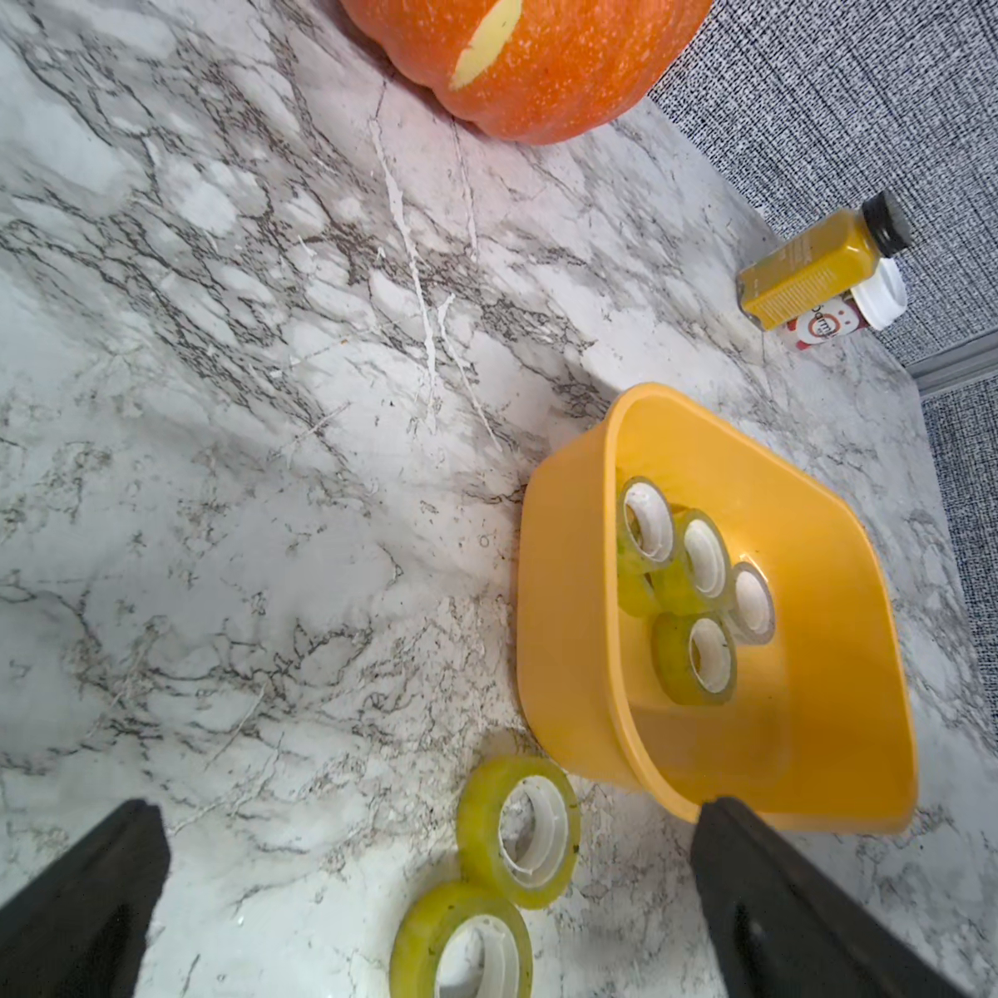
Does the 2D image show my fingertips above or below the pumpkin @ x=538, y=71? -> below
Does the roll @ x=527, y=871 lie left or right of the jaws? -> right
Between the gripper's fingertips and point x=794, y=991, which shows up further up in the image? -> the gripper's fingertips
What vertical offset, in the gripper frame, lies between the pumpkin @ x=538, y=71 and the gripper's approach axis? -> 138 mm up
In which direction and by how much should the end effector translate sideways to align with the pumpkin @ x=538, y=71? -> 53 mm right
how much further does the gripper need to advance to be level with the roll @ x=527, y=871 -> 64 mm
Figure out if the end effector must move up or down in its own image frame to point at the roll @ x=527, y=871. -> down
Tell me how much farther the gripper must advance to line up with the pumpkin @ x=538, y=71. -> 238 mm
